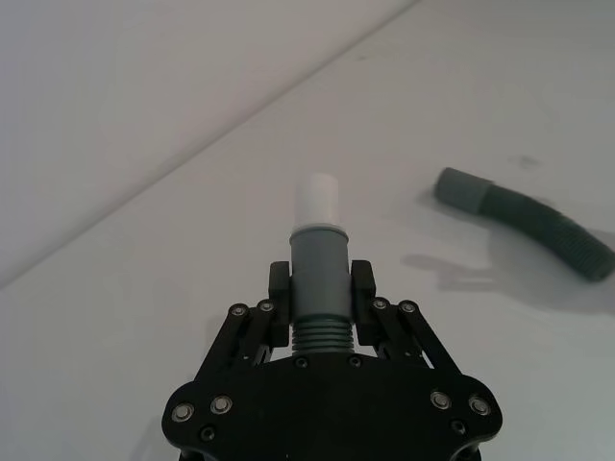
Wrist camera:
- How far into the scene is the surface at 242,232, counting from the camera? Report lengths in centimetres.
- I'd estimate 28.8 cm.
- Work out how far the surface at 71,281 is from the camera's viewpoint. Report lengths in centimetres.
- 26.5 cm or so.
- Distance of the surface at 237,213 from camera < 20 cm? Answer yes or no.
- no
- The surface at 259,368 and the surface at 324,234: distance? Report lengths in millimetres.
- It's about 63 mm.
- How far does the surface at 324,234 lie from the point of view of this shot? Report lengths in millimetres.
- Approximately 154 mm.
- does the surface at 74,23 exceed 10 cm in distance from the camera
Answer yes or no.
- yes
